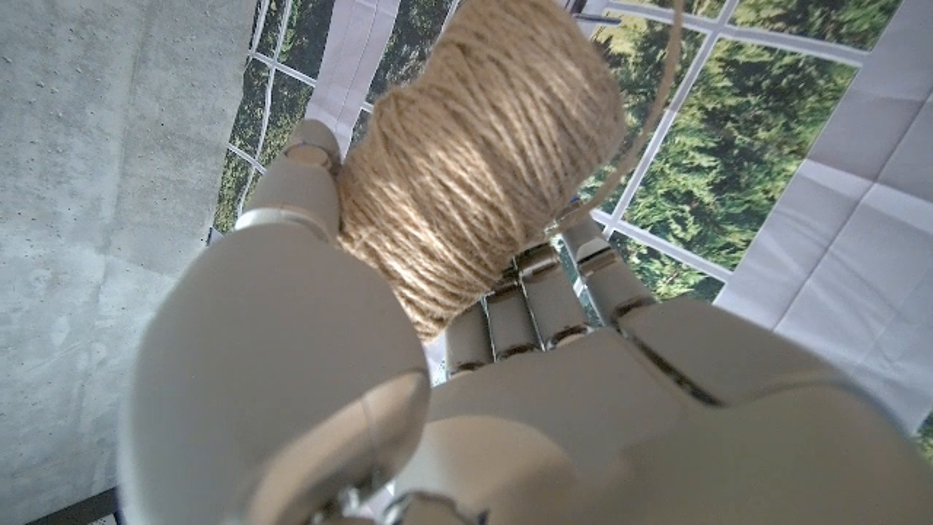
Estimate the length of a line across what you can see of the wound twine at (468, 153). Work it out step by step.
Real size ≈ 5.8 cm
Edges: (395, 89), (549, 224)
Apparent size = √((549 - 395)² + (224 - 89)²) = 205 px
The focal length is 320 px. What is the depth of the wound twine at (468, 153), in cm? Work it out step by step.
Depth = focal length × real size / apparent size = 320 × 5.8 / 205 = 9.1 cm
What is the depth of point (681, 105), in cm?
33.6
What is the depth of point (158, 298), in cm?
89.0
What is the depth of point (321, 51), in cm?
62.5
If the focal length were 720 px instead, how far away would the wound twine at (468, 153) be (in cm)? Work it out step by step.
Depth = focal length × real size / apparent size = 720 × 5.8 / 205 = 20.4 cm
